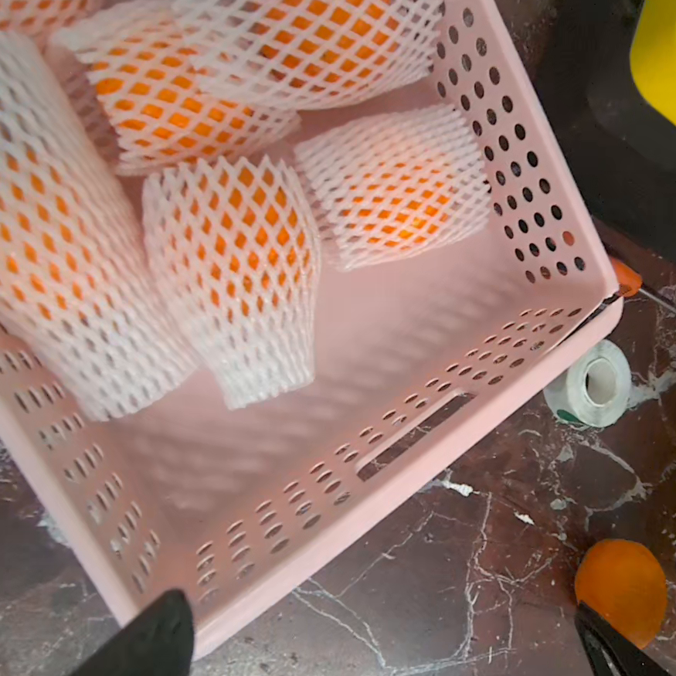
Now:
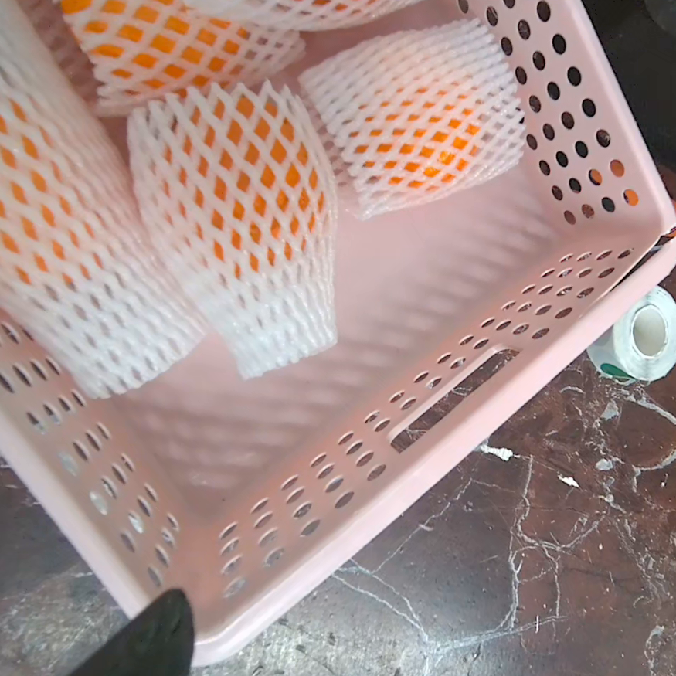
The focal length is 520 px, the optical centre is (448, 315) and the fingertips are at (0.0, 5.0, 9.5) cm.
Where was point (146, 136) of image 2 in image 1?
[159, 197]
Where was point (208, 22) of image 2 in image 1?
[219, 103]
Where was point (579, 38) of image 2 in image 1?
[536, 129]
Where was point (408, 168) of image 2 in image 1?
[385, 230]
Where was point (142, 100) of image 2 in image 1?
[157, 165]
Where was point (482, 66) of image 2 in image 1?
[454, 146]
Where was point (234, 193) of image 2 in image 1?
[231, 249]
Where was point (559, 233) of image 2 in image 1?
[521, 290]
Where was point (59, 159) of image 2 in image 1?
[85, 215]
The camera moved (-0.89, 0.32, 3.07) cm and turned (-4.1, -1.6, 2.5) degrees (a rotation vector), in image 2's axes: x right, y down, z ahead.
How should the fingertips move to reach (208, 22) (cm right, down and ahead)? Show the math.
Match in image 1: (219, 103)
Lens distortion: small
Without the rotation = (219, 103) rotated by (4.1, 1.6, -2.5) degrees = (219, 71)
Parallax in y = 71 - 22 = 49 px
Pixels from centre = 71 - 315 = -244 px
Depth = (focal length * move down - pixels from centre * move ahead) / parallax = (520 * 0.32 - (-244) * 3.07) / 49 = (166.4 - (-749.08)) / 49 = 915.48 / 49 = 18.7 cm
Right of the camera: about -8.6 cm
Down from the camera: about -9.9 cm
Offset = (right, down, depth) - fingertips = (-8.6, -9.9, 18.7) - (0.0, 5.0, 9.5) = (-8.6, -14.9, 9.2) cm
Would closing now pinch that exact spot? no
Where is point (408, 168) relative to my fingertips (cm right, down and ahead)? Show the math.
Match in image 1: (385, 230)
Lens distortion: small, but non-square pixels can throw off triangulation
Depth by eye: about 22.9 cm
Right of the camera: about -1.8 cm
Down from the camera: about -6.0 cm
Offset = (right, down, depth) - fingertips = (-1.8, -6.0, 22.9) - (0.0, 5.0, 9.5) = (-1.8, -11.0, 13.4) cm
Would closing now pinch that exact spot? no
